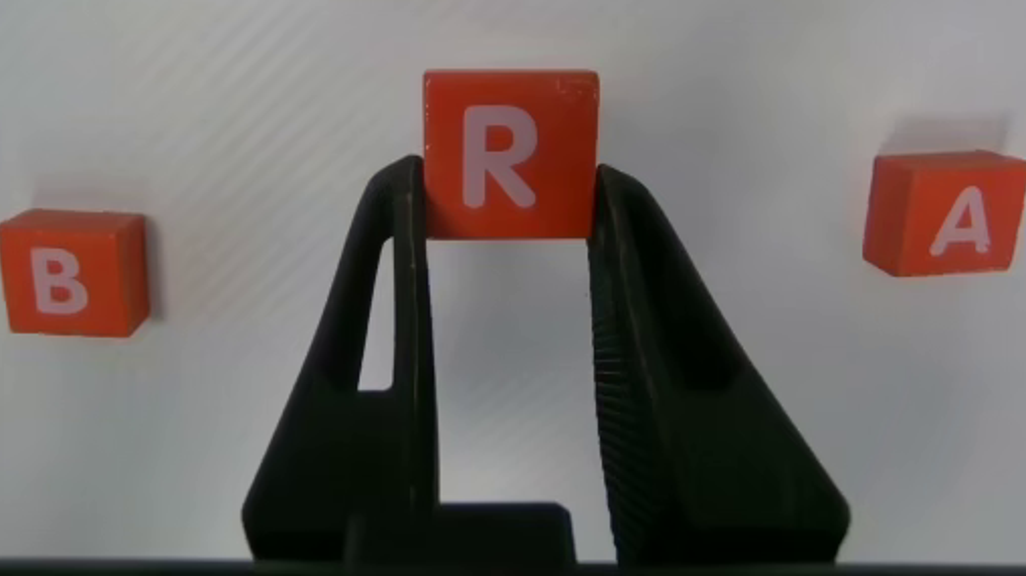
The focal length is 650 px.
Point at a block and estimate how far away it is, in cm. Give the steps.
Location: (509, 120)
Edge pixels: (425, 154), (594, 154)
Apparent span = 594 − 425 = 169 px
Physical span ≈ 2.9 cm
Depth = focal length × physical span / apparent span = 650 × 2.9 / 169 = 11.2 cm
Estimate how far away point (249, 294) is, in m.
0.178
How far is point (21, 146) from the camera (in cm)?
16.5
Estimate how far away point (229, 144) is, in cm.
16.7
